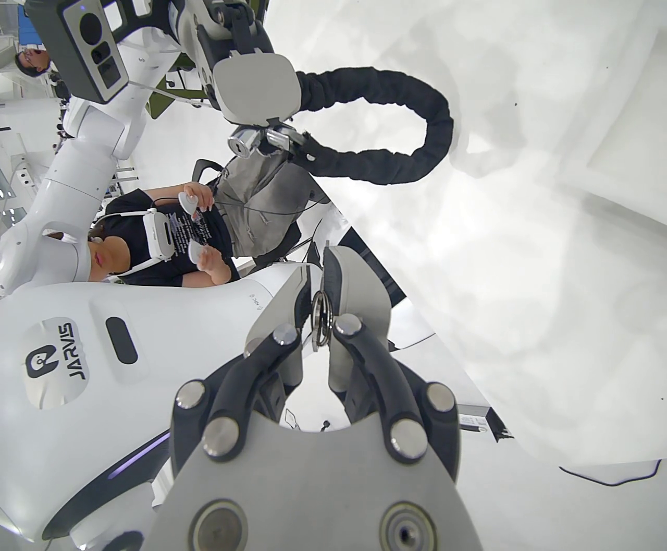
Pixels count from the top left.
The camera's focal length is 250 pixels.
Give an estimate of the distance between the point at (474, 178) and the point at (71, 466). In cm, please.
About 55.8 cm.
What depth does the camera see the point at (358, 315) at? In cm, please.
About 9.2 cm.
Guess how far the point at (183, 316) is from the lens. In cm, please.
About 39.3 cm.
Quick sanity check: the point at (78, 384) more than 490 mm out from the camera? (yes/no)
No.
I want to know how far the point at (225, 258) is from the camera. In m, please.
About 1.057 m.
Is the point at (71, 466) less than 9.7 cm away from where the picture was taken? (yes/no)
No.
